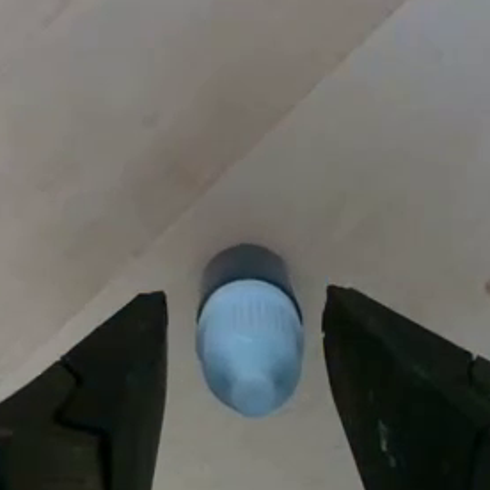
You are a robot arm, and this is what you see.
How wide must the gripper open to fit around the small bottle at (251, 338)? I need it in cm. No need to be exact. 2 cm
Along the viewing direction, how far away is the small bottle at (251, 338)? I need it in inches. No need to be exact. 4 in
